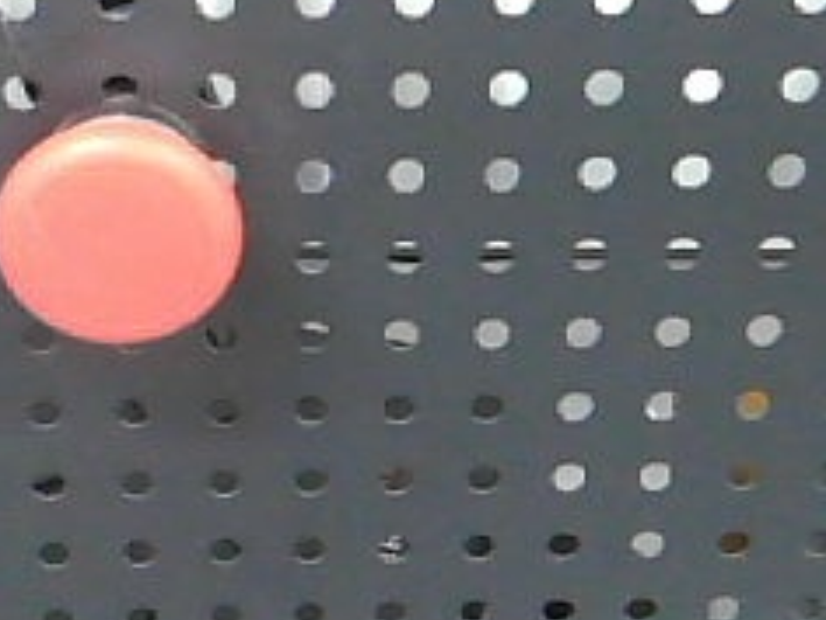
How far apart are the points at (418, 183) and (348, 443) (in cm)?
5.3
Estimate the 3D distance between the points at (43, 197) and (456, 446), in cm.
9.5
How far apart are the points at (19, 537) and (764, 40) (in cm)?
15.9
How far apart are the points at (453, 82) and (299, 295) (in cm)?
4.7
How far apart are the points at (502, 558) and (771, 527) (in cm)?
5.1
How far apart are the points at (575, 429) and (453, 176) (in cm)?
5.7
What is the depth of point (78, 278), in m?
0.269
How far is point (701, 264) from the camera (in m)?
0.296
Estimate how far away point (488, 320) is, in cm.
29.8
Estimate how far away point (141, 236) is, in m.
0.265
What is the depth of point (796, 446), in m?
0.314
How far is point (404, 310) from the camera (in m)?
0.298
